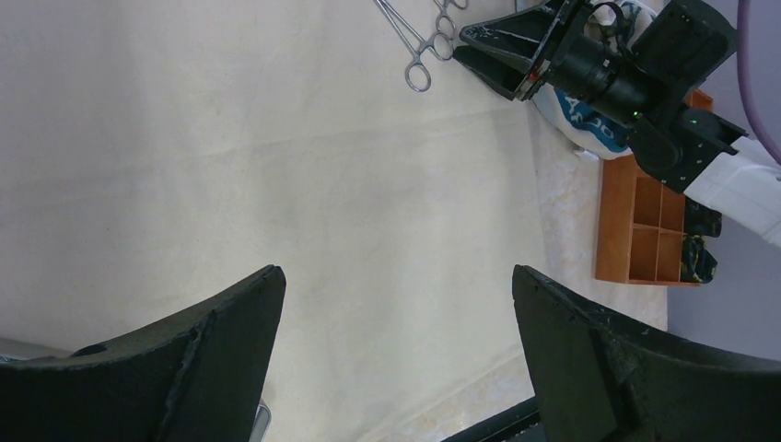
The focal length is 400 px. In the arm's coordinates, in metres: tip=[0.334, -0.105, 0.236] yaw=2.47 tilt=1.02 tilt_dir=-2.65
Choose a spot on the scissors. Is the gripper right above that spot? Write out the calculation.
Scissors: at (394, 17)
Going straight down, the gripper lands at: (256, 251)
Gap right in the picture ≈ 0.129 m
Gap up in the picture ≈ 0.232 m
Picture right, in the arm's axes = (cos(yaw), sin(yaw)) = (cos(2.47), sin(2.47)) = (-0.783, 0.622)
Picture up, in the arm's axes = (-sin(yaw), cos(yaw)) = (-0.622, -0.783)
Move = gap right * picture right + gap up * picture up = 0.129 * (-0.783, 0.622) + 0.232 * (-0.622, -0.783) = (-0.245, -0.101) m
Target = tip + move = (0.334, -0.105) + (-0.245, -0.101) = (0.089, -0.206) m
Length of the move = sqrt((-0.245)^2 + (-0.101)^2) = 0.265 m
Lined up (within 0.02 m)? 0.265 >= 0.02, so no
